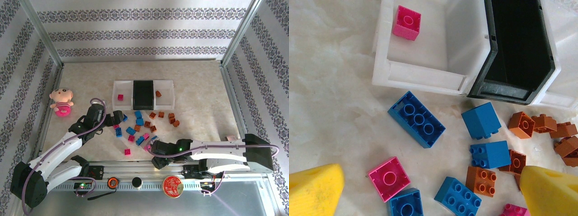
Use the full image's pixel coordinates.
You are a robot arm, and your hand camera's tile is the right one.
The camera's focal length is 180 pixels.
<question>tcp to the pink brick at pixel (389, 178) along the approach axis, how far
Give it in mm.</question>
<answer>59 mm.</answer>
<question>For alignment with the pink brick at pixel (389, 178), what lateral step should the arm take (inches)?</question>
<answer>1.7 in left.</answer>
